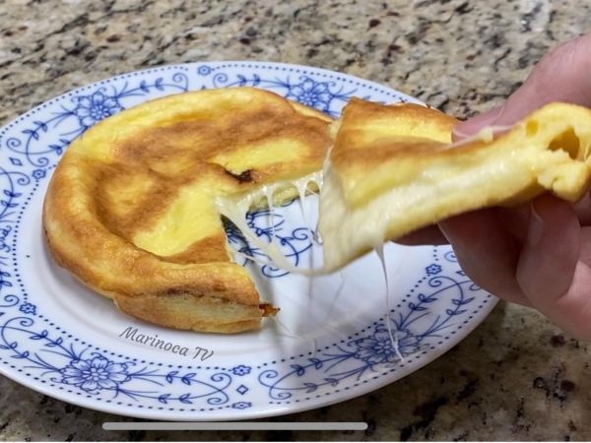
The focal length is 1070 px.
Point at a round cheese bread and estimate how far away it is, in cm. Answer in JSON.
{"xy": [171, 198], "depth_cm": 48.4}
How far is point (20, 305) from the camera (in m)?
0.43
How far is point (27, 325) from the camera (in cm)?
42.0
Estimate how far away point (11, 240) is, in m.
0.47
